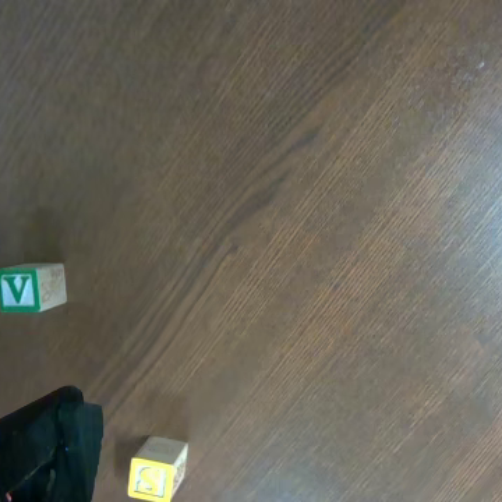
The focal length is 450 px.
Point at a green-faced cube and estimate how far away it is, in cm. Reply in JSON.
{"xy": [29, 283], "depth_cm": 30.4}
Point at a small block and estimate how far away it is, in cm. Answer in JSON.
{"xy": [161, 459], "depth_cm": 31.6}
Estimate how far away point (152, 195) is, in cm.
32.1
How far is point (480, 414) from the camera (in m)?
0.32
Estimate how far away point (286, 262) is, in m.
0.32
